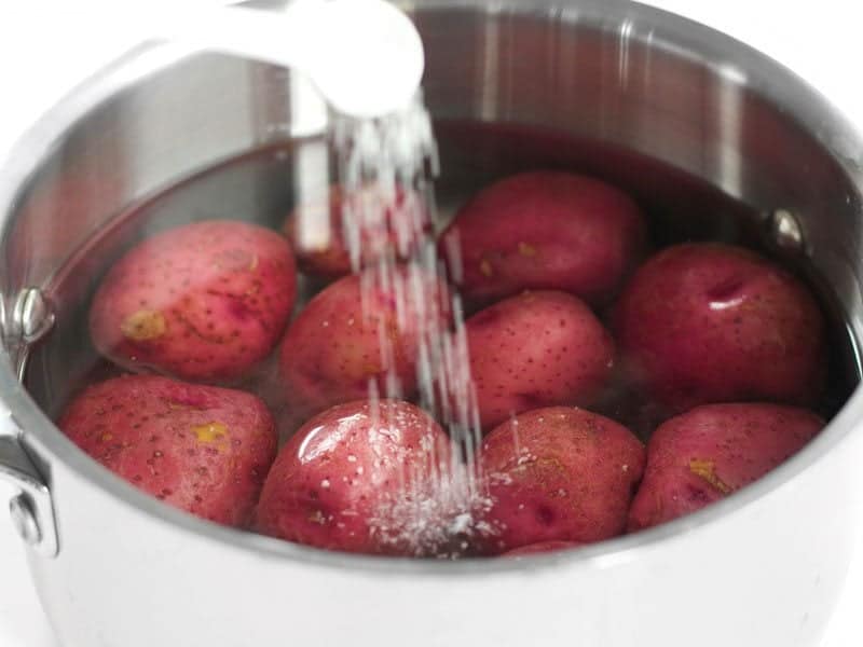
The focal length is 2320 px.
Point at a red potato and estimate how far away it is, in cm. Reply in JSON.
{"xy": [178, 442], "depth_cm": 64.3}
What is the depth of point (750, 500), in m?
0.56
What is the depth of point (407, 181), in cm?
79.1
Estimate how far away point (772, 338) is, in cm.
70.5
